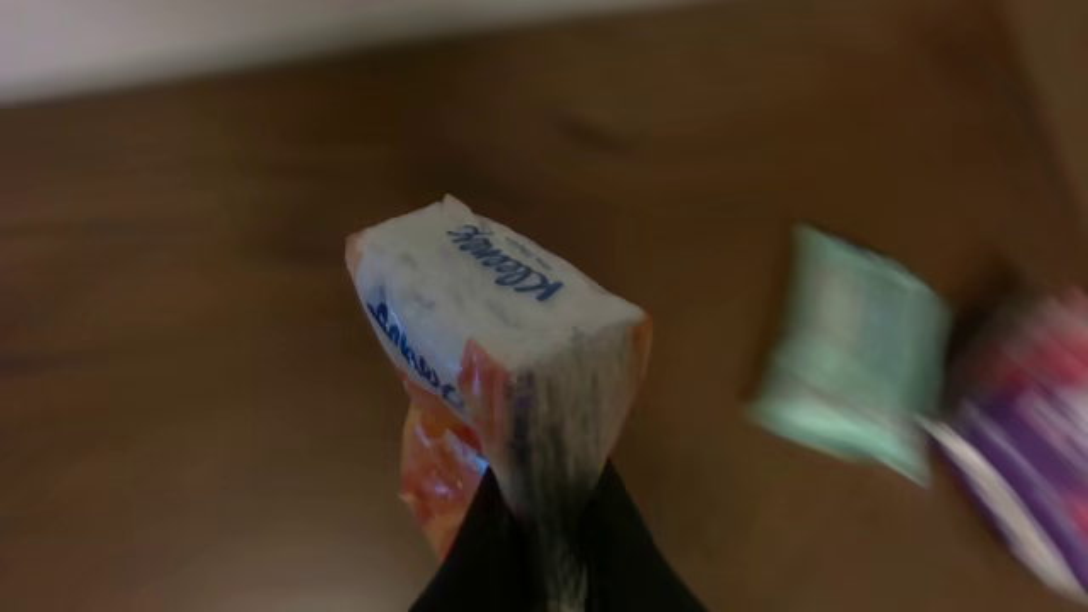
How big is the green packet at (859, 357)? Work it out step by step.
True size ≈ 12.8 cm
Edge pixels: (837, 454), (883, 257)
Apparent size = √((883 − 837)² + (454 − 257)²) = 202 px
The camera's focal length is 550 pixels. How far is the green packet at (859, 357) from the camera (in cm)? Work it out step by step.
Distance from the camera = focal length × true size ÷ apparent size = 550 × 12.8 ÷ 202 = 34.9 cm
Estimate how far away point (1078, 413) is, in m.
0.318
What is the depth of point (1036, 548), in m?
0.331
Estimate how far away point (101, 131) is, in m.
0.254
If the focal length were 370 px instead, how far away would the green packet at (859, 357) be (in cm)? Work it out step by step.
Distance from the camera = focal length × true size ÷ apparent size = 370 × 12.8 ÷ 202 = 23.4 cm
